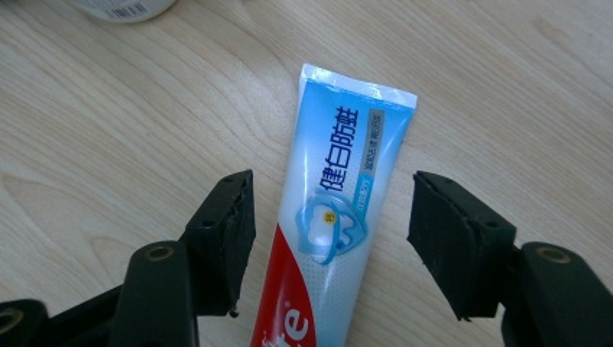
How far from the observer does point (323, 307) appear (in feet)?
0.42

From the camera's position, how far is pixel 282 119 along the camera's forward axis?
6.33 inches

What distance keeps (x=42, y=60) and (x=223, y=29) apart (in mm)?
95

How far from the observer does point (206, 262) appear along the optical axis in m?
0.07

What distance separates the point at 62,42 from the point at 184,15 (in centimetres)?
6.5

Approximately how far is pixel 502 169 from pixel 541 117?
34mm

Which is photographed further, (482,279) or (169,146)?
(169,146)

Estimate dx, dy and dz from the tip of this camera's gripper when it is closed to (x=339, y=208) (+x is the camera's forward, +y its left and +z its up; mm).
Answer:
(22, -5, -9)

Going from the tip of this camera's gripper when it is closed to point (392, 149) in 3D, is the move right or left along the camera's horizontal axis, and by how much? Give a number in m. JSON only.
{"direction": "right", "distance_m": 0.032}

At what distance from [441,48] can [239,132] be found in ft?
0.37

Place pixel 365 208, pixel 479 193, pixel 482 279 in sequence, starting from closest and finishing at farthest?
pixel 482 279, pixel 365 208, pixel 479 193

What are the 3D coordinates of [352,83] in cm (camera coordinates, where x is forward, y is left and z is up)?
(15.2, -2.2, 4.4)

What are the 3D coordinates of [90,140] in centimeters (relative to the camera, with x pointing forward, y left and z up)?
(15.9, 11.0, 1.6)

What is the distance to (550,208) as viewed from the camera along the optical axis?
0.514 ft

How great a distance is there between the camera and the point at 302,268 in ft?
0.42

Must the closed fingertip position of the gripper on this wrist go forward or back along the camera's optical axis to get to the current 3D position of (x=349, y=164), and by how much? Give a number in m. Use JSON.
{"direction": "forward", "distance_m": 0.027}

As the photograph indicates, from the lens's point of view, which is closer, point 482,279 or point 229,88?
point 482,279

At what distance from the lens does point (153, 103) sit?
161mm

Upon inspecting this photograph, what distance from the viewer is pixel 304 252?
13.0cm

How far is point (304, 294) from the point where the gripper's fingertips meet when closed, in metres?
0.05

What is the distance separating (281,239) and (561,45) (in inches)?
6.83

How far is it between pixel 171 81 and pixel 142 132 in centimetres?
3.0

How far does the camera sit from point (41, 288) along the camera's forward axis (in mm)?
154

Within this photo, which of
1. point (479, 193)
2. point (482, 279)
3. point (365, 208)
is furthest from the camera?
point (479, 193)

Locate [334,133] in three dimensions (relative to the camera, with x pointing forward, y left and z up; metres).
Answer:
(0.142, -0.013, 0.018)

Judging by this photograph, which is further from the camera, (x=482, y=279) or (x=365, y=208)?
(x=365, y=208)

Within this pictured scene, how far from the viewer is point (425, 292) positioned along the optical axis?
15.5 centimetres
